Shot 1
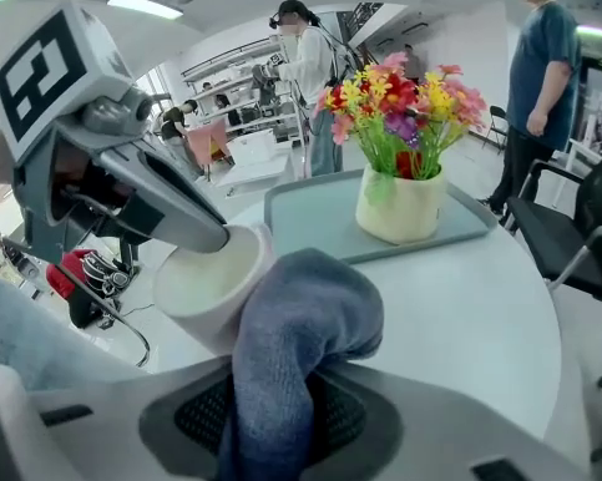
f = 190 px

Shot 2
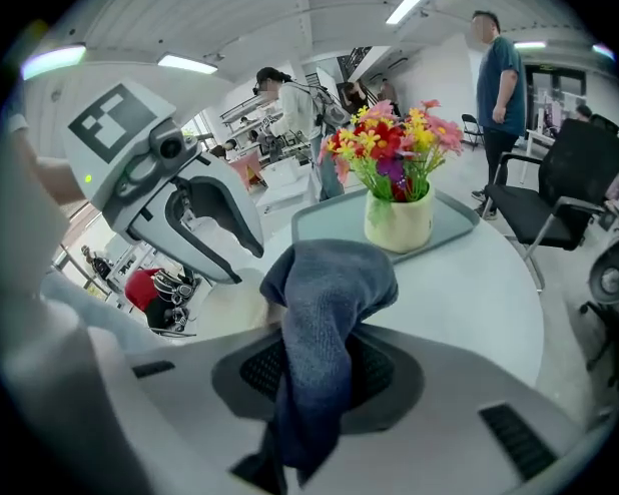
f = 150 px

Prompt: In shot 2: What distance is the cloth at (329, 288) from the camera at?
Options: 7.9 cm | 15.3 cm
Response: 7.9 cm

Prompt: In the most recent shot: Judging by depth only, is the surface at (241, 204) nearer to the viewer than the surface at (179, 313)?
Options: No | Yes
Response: Yes

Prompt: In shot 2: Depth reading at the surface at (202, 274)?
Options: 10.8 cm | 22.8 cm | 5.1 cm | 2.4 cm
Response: 10.8 cm

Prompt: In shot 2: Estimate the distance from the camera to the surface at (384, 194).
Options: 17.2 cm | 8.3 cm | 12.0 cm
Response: 17.2 cm

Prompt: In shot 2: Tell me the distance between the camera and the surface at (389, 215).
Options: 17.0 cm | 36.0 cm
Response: 17.0 cm

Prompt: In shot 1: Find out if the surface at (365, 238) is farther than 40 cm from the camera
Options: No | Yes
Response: No

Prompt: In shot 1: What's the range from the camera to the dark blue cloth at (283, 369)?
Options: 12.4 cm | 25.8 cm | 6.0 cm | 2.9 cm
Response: 6.0 cm

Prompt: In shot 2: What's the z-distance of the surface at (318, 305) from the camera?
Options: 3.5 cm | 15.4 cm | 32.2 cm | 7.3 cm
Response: 7.3 cm

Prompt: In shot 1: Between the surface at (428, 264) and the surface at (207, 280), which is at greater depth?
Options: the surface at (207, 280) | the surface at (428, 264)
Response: the surface at (428, 264)

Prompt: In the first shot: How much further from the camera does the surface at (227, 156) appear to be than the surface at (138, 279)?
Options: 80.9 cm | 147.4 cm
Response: 147.4 cm

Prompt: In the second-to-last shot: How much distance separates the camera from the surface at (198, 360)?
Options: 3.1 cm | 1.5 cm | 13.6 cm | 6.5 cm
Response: 13.6 cm

